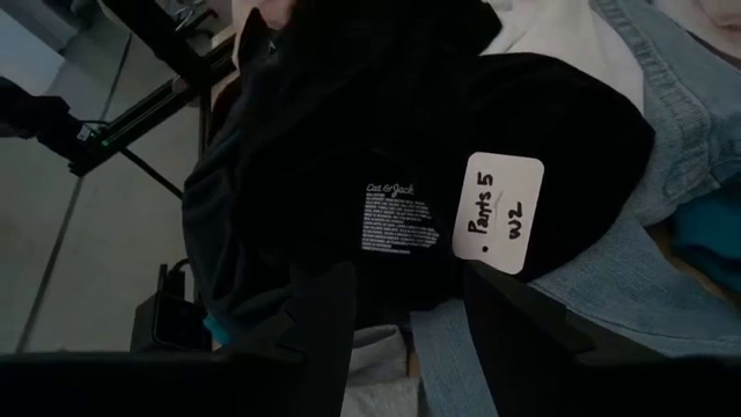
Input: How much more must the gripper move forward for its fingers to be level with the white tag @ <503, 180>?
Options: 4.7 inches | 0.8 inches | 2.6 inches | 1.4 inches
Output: 2.6 inches
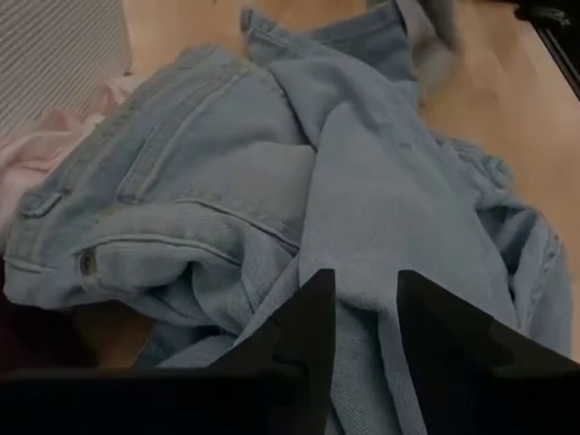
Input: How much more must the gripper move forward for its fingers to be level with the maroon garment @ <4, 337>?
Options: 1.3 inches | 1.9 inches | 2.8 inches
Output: 1.9 inches
